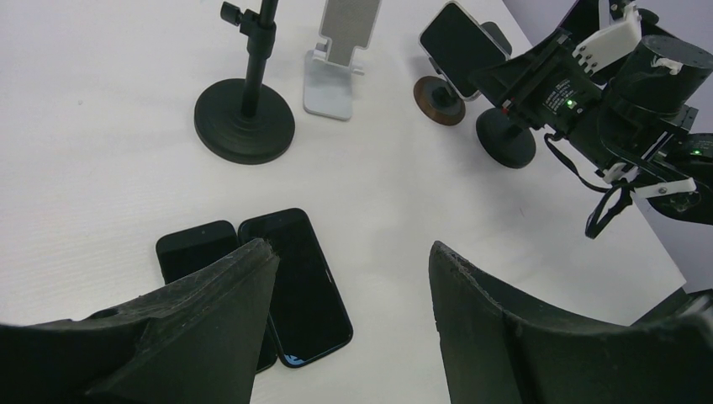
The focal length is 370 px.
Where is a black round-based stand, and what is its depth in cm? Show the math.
Position in the image: (506, 139)
Opposite edges: (477, 122), (532, 158)
Apparent size = √((532 − 477)² + (158 − 122)²) = 66 px
True size ≈ 10.8 cm
Distance from the camera = focal length × true size / apparent size = 370 × 10.8 / 66 = 60.5 cm
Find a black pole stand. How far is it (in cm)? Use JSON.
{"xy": [244, 119], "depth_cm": 40.8}
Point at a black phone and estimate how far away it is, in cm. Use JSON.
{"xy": [462, 48], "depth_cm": 48.9}
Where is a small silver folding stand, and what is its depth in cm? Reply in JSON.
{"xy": [330, 97], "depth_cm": 48.8}
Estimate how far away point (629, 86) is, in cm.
30.3
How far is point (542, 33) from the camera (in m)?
0.801
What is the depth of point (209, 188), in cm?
37.9
